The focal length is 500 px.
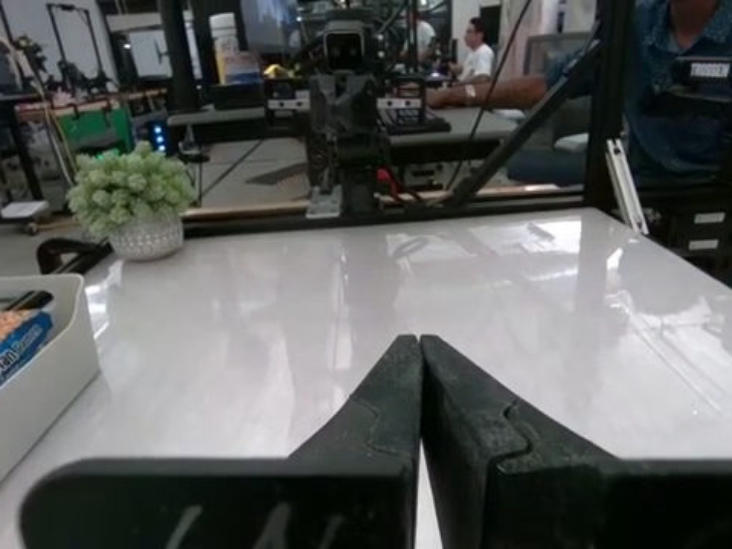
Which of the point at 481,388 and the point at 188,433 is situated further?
the point at 188,433

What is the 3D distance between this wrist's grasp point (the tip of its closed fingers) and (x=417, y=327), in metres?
0.345

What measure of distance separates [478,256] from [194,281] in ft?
1.113

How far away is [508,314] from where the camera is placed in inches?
18.07

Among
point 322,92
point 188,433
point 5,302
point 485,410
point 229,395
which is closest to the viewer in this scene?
point 485,410

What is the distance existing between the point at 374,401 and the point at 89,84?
534.8 centimetres

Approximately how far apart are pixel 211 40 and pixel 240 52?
26.3 centimetres

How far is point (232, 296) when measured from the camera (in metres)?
0.545

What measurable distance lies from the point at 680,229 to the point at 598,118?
0.227m

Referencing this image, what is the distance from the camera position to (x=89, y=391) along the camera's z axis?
1.308ft

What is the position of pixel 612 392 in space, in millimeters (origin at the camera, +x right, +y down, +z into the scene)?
(175, 84, 343)

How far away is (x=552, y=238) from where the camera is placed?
2.064 feet

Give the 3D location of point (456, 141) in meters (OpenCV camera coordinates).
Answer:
(0.200, -0.293, 1.085)

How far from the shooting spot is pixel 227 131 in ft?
3.576

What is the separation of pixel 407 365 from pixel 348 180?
0.668 metres

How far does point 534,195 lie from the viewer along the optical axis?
784 mm

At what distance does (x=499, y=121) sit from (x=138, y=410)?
1.048 meters

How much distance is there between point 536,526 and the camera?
46 millimetres

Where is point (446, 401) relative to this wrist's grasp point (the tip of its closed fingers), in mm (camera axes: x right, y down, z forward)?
(0, 0, -31)

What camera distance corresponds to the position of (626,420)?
1.038ft

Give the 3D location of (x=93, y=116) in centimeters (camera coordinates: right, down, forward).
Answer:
(-252.5, -146.5, 462.6)

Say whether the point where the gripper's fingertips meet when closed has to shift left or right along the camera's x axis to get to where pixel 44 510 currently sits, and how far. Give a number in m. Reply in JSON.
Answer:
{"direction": "left", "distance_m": 0.035}

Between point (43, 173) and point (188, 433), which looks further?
point (43, 173)

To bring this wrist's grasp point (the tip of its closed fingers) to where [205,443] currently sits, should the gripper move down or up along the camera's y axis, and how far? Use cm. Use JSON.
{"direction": "down", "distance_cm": 9.3}

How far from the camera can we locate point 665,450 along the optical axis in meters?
0.290

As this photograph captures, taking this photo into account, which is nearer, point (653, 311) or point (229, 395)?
point (229, 395)

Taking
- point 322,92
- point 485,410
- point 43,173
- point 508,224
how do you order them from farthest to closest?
point 43,173 → point 508,224 → point 322,92 → point 485,410
